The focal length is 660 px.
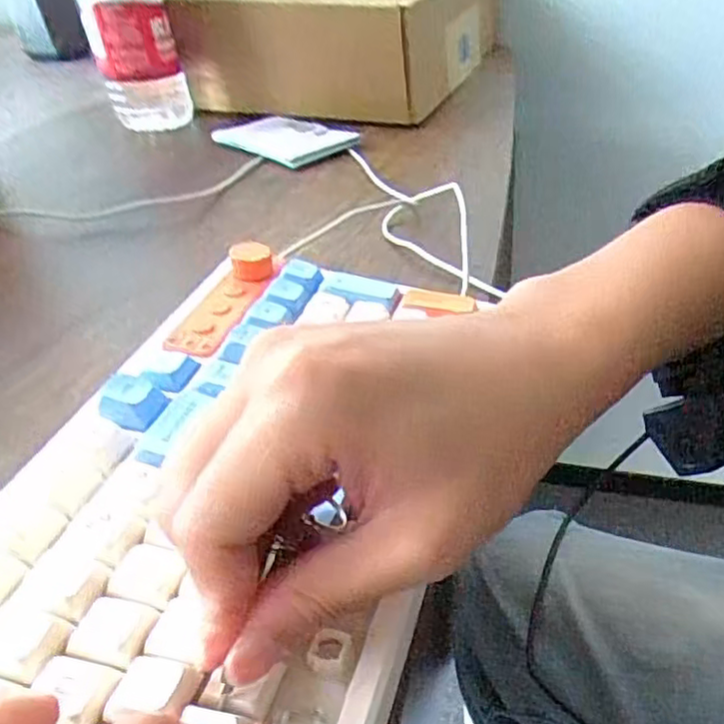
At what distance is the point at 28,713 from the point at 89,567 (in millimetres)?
57

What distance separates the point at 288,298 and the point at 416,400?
0.168 meters

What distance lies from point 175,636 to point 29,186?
1.589ft

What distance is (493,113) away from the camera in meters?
0.760

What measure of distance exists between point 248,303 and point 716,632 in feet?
1.029

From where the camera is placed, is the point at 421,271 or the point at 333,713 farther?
the point at 421,271

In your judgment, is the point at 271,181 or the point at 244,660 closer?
the point at 244,660

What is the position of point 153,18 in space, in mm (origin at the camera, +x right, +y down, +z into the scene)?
(-150, -253, 607)

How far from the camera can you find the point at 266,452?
0.147m

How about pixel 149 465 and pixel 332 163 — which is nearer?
pixel 149 465

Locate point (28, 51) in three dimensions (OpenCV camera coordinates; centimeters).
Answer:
(-34.7, -32.1, 87.9)

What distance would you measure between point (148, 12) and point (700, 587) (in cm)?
58.2

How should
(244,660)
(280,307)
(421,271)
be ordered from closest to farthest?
(244,660)
(280,307)
(421,271)

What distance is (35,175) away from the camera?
0.591 metres

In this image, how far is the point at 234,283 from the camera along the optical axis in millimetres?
327

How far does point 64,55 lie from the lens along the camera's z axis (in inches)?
34.94

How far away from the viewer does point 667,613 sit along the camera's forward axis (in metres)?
0.364

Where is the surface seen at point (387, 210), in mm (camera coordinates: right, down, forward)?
(21, -94, 456)

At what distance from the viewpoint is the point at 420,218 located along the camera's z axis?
461mm

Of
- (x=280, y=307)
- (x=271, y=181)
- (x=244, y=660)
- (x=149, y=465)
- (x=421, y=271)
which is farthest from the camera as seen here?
(x=271, y=181)

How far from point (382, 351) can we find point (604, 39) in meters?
0.836

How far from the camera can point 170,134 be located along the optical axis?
2.171 ft

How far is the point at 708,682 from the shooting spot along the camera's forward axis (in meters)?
0.324
